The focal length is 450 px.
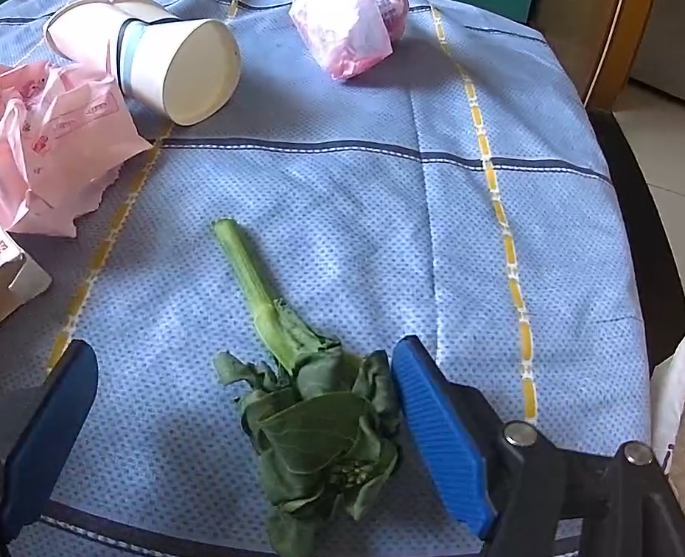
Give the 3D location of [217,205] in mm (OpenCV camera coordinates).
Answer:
(-49, -29, 174)

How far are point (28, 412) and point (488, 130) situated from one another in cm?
22.6

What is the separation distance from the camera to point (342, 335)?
14.7 centimetres

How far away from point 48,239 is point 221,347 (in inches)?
3.53

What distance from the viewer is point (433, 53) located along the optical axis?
0.851ft

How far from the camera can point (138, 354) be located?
0.443 feet

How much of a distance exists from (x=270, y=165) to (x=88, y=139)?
79 mm

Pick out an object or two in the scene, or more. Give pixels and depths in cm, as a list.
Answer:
- limp green vegetable stalk (314,411): 10.8 cm

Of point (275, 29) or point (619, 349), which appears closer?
point (619, 349)

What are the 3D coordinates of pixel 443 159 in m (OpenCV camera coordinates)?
(0.048, -0.053, 0.203)

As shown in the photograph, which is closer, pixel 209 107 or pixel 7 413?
pixel 7 413

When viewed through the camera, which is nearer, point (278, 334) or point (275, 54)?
point (278, 334)

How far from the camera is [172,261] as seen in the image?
15.7cm

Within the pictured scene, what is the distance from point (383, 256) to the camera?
0.554 ft

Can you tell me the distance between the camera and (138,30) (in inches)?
6.51

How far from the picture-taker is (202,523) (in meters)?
0.108

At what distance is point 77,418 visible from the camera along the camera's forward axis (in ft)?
0.302

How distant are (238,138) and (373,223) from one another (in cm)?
7.8
